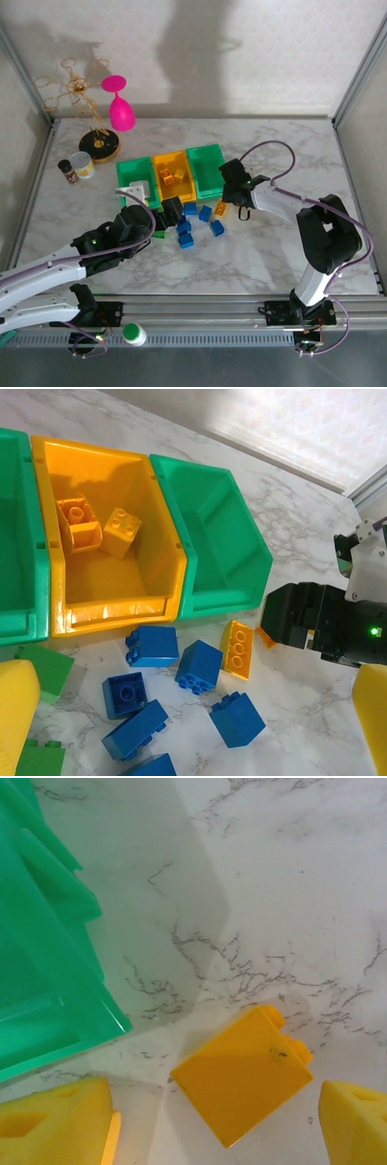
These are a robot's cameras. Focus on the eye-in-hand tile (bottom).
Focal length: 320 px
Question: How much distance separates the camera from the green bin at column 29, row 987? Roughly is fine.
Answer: 14 cm.

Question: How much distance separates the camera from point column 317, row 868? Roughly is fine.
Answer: 14 cm.

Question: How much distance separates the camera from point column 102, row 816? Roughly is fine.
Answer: 15 cm.

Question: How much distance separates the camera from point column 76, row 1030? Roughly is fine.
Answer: 10 cm.

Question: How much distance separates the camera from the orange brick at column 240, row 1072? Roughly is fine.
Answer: 11 cm.

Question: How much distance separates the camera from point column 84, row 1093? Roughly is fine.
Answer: 8 cm.

